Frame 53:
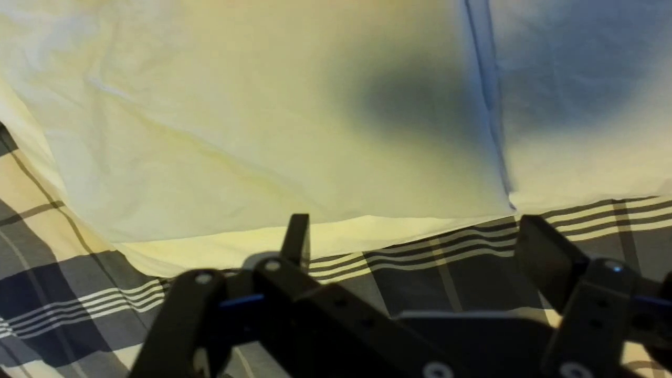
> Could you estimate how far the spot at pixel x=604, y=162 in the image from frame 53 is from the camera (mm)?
232 mm or so.
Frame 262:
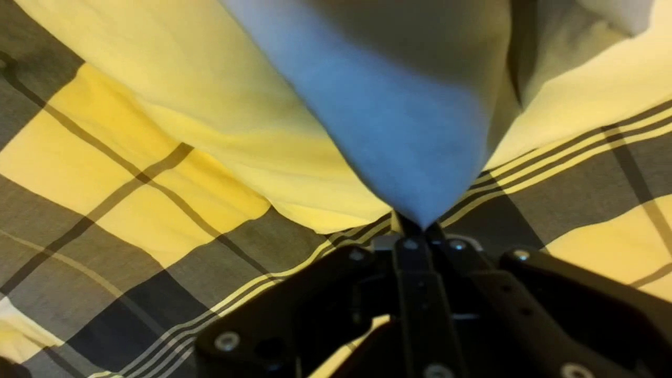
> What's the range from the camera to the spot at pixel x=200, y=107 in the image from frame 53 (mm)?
Roughly 272 mm from the viewpoint.
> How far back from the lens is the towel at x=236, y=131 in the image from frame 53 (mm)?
Its depth is about 275 mm.
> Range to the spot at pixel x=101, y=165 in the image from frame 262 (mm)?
294 mm.
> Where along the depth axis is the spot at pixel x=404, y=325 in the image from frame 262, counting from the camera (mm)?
Somewhere near 83 mm.
